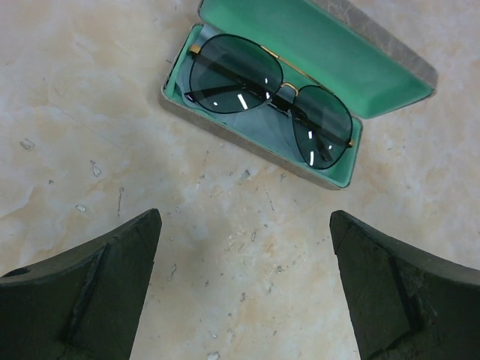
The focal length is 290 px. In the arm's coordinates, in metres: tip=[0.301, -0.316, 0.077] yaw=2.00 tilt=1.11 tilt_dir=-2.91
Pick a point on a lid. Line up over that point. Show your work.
Lid: pixel (331, 40)
Spot straight below the gripper: (214, 224)
Gap right in the picture ≈ 0.053 m
Gap up in the picture ≈ 0.110 m
Picture right, in the arm's axes = (cos(yaw), sin(yaw)) = (cos(2.00), sin(2.00)) = (-0.416, 0.909)
Picture up, in the arm's axes = (-sin(yaw), cos(yaw)) = (-0.909, -0.416)
Move = gap right * picture right + gap up * picture up = 0.053 * (-0.416, 0.909) + 0.110 * (-0.909, -0.416) = (-0.122, 0.002) m
Target = tip + move = (0.301, -0.316) + (-0.122, 0.002) = (0.179, -0.314) m
Distance to move = sqrt((-0.122)^2 + 0.002^2) = 0.122 m
Lined up already (within 0.02 m)? 0.122 >= 0.02, so no
